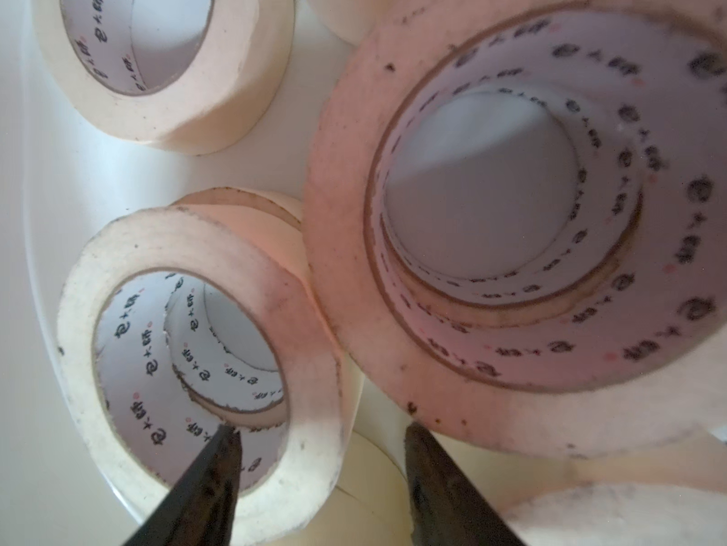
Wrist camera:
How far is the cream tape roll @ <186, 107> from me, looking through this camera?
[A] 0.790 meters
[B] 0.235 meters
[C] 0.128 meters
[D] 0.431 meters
C

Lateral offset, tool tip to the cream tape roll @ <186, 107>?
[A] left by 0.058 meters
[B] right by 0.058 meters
A

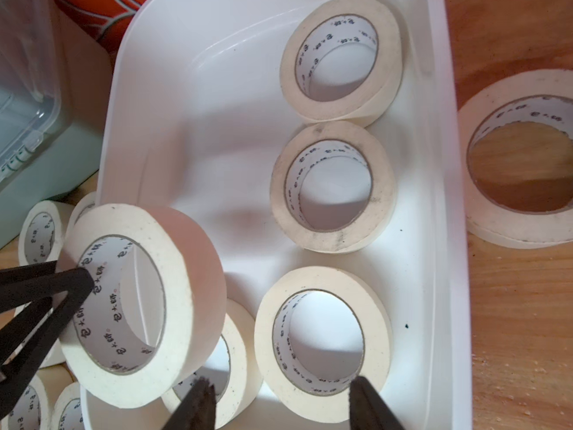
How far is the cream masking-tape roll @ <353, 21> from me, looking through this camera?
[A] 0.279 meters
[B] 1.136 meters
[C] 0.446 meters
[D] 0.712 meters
A

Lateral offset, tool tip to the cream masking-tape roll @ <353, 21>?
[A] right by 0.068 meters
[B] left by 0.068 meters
A

